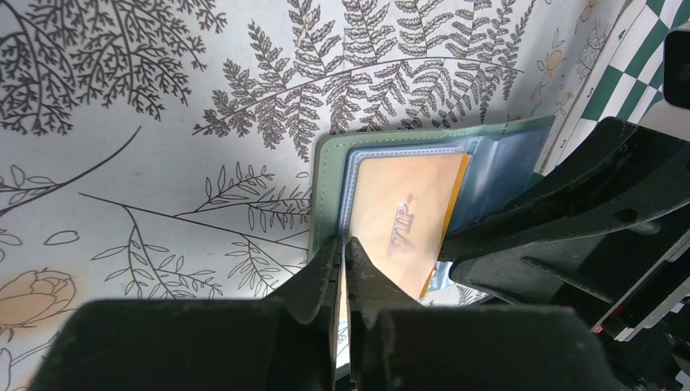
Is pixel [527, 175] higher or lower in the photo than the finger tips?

higher

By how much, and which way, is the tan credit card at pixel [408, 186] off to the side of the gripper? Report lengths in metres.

0.030 m right

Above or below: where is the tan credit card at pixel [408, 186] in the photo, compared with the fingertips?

above

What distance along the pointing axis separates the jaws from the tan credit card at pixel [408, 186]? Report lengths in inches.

0.9 in

